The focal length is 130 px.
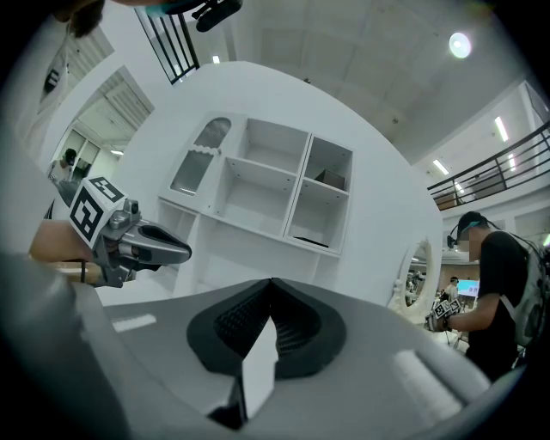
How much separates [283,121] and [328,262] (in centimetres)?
112.0

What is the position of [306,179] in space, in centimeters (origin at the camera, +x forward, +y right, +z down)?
(63.1, 17.2, -20.1)

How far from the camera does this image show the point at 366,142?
1.010 m

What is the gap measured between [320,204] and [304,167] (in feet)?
1.051

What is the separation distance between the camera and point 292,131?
0.715 meters

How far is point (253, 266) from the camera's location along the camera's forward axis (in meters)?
0.774

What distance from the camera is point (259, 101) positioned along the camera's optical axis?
965mm

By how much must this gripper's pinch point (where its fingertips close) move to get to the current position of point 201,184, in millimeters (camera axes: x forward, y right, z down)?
(481, -344, -224)

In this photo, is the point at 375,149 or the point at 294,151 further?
the point at 375,149

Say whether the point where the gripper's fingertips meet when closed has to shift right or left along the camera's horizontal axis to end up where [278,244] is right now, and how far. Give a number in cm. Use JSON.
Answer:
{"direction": "right", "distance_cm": 4.8}

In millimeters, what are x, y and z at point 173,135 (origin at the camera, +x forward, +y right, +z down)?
(821, -832, -702)

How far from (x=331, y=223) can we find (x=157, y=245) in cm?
79.4

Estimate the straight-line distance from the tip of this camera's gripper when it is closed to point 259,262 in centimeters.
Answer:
71.4

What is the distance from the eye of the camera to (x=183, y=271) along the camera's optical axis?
0.545m

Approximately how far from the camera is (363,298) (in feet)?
2.508

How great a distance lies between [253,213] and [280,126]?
1.889 ft

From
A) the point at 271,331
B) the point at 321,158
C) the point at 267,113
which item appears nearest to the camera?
the point at 271,331

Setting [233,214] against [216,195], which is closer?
[216,195]

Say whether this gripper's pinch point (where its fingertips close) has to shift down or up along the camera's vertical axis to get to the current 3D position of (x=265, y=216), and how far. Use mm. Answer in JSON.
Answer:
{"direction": "up", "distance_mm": 65}

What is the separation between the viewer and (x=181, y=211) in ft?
2.572

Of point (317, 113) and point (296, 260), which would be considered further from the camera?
point (317, 113)

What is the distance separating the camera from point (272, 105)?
3.191 feet

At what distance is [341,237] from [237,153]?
2.554ft

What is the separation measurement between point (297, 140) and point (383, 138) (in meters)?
1.185

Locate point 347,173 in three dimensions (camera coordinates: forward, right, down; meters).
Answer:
(0.693, 0.451, -0.275)

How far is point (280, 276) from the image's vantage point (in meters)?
0.772

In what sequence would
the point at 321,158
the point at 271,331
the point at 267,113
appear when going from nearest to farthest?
the point at 271,331, the point at 321,158, the point at 267,113
